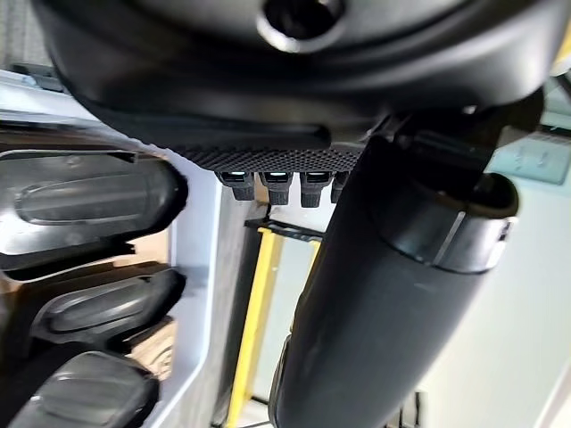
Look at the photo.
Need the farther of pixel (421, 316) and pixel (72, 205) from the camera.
pixel (72, 205)
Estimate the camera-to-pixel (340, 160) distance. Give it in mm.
approximately 90 mm
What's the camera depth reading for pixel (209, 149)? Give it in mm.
approximately 81 mm
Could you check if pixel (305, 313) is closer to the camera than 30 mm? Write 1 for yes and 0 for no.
0
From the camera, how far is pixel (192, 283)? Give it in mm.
approximately 578 mm
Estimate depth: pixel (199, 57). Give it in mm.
approximately 47 mm
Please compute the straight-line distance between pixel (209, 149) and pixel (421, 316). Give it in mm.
approximately 73 mm
